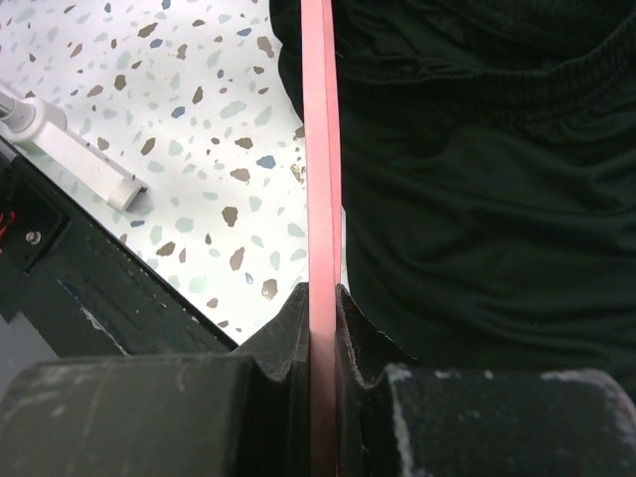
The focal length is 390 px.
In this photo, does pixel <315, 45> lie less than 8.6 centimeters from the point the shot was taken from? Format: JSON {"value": false}
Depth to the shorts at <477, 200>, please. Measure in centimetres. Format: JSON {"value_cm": 25.3}
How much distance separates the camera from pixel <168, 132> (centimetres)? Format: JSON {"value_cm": 38.6}
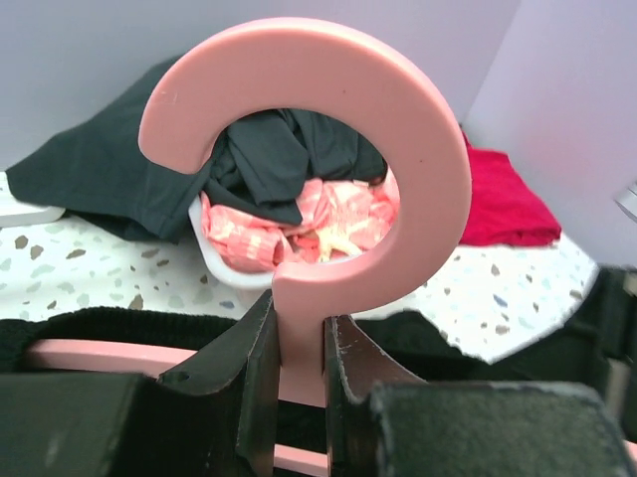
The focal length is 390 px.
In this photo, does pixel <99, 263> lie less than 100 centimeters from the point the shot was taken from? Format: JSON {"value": true}
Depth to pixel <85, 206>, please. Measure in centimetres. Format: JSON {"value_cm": 43.1}
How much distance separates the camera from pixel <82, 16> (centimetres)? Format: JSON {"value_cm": 43.7}
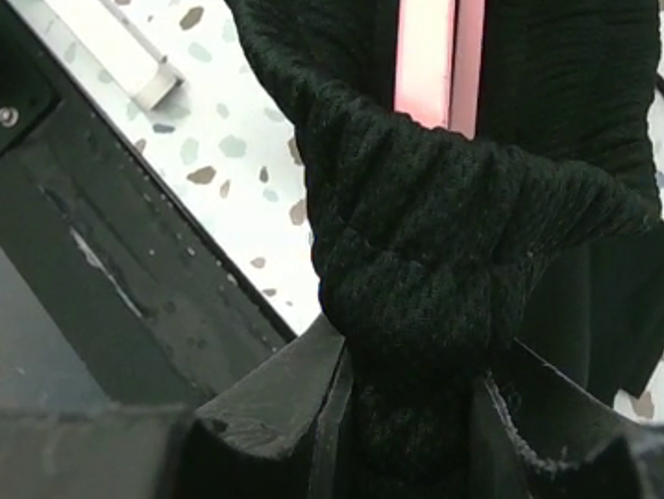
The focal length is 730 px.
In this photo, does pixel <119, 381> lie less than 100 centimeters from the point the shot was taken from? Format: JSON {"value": true}
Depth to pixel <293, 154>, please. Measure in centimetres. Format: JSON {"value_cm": 47.6}
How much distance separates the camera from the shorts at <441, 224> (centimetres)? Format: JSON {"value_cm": 8.8}
